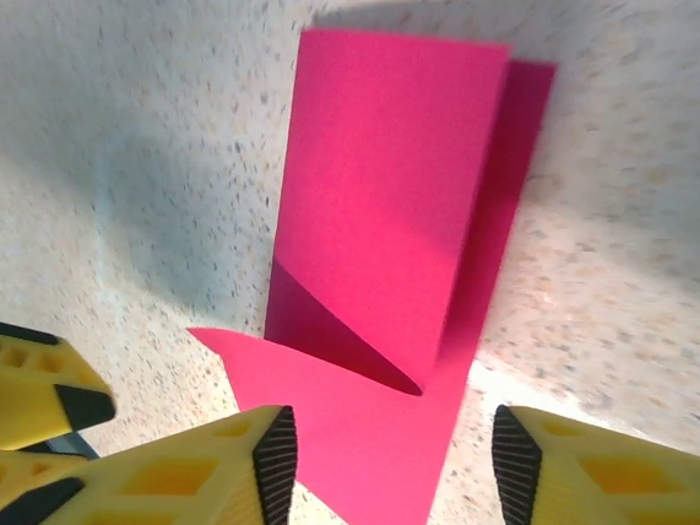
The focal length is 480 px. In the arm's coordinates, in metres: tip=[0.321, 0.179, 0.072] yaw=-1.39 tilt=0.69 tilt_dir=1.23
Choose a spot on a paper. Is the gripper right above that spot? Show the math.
Paper: at (412, 136)
Going straight down, the gripper lands at: (519, 340)
Gap right in the image: about -0.034 m
Gap up in the image: about 0.062 m
Image right, in the arm's axes = (cos(yaw), sin(yaw)) = (cos(-1.39), sin(-1.39)) = (0.180, -0.984)
Image up, in the arm's axes = (-sin(yaw), cos(yaw)) = (0.984, 0.180)
Move = gap right * image right + gap up * image up = -0.034 * (0.180, -0.984) + 0.062 * (0.984, 0.180) = (0.055, 0.045) m
Goal = tip + move = (0.321, 0.179) + (0.055, 0.045) = (0.376, 0.224) m
Length of the move = sqrt(0.055^2 + 0.045^2) = 0.071 m
Lined up (within 0.02 m)? 0.071 >= 0.02, so no
